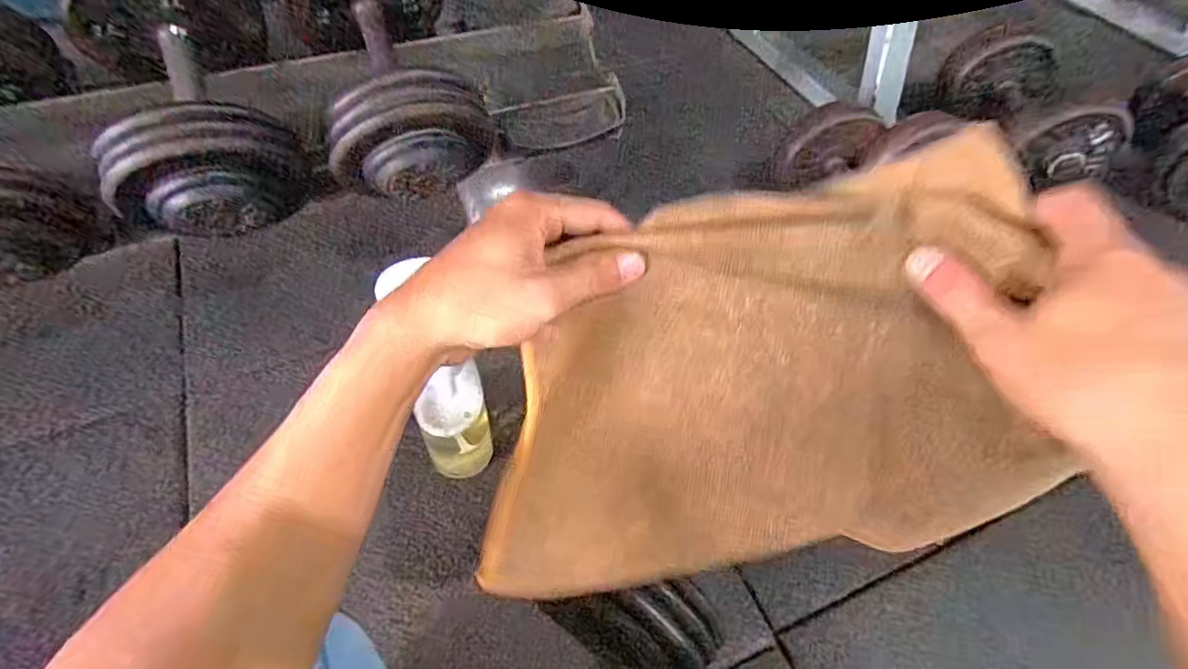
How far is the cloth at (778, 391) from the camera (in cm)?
29.9
